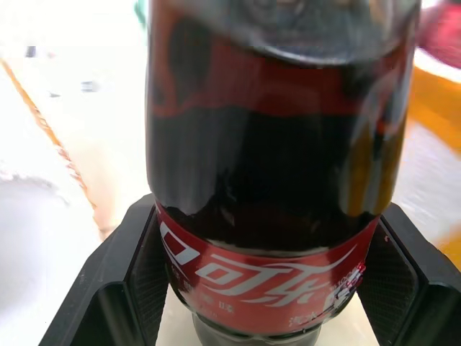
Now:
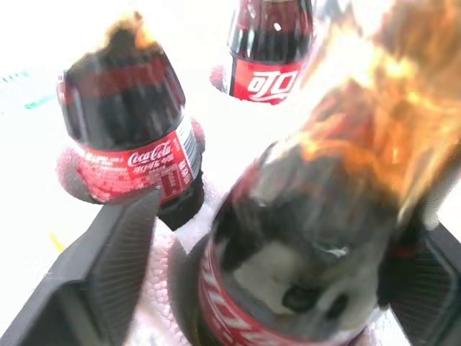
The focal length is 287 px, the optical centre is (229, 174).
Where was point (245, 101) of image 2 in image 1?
out of view
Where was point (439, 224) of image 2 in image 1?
out of view
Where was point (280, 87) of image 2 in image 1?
out of view
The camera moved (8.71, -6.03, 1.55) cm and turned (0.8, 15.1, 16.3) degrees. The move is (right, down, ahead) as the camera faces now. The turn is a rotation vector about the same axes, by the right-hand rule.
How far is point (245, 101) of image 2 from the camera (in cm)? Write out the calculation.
In image 1: out of view, so can't triangulate
Depth by eye ~ 16.7 cm
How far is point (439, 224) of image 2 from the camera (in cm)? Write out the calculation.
In image 1: out of view, so can't triangulate
Depth by eye ~ 6.8 cm
